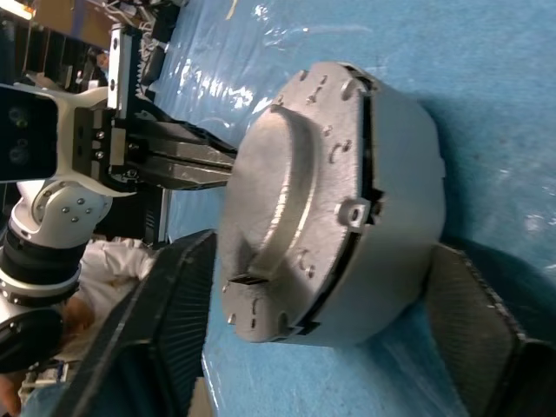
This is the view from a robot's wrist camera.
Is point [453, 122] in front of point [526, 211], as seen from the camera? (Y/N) N.
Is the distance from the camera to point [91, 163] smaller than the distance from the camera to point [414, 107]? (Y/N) N.
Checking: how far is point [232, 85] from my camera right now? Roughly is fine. 31 centimetres.
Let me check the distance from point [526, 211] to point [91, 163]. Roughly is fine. 17 centimetres.
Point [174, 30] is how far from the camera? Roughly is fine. 84 centimetres.
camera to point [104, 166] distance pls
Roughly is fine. 17 centimetres.
